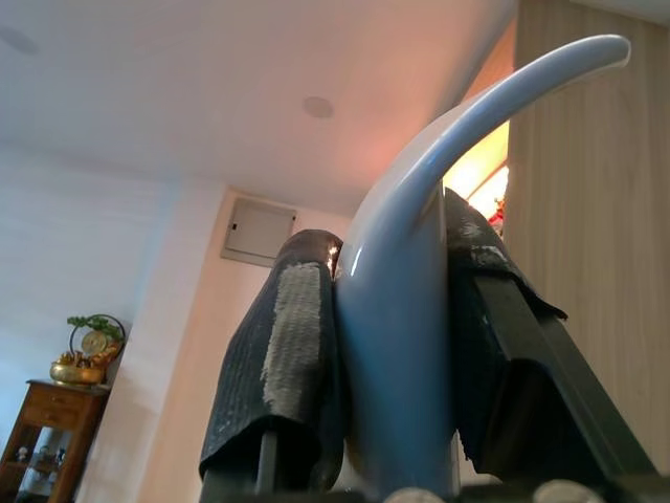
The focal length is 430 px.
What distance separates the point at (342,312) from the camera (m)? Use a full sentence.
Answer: The point at (342,312) lies at roughly 0.067 m from the camera.
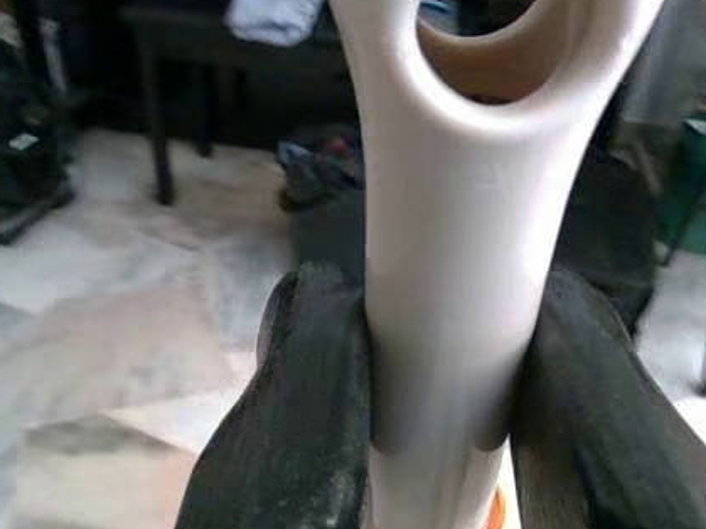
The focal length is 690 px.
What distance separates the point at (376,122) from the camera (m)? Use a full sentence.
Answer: The point at (376,122) lies at roughly 0.065 m from the camera.
